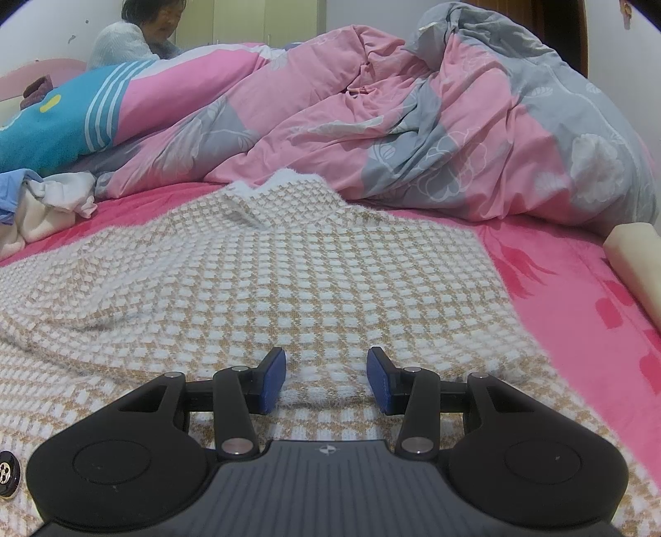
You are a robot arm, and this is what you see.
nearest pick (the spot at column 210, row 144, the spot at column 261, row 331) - The spot at column 261, row 331.
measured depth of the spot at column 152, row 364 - 13.9 centimeters.
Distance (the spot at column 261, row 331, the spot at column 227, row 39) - 218.3 centimeters.
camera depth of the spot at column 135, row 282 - 19.5 centimeters.
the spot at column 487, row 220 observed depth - 34.9 centimeters.
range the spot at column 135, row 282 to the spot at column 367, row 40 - 61.9 centimeters.
